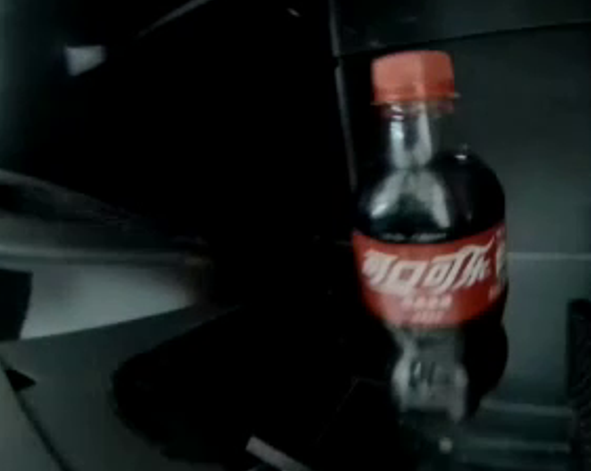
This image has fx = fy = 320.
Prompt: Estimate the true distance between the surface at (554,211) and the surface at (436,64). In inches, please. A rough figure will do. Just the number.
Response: 9

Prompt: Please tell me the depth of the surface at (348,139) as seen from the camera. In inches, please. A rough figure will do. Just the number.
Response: 14

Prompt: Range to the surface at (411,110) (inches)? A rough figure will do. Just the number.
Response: 4

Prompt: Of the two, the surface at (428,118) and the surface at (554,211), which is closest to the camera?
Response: surface at (428,118)

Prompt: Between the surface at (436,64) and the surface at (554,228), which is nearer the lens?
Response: surface at (436,64)

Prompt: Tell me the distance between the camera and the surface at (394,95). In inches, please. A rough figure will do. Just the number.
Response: 4

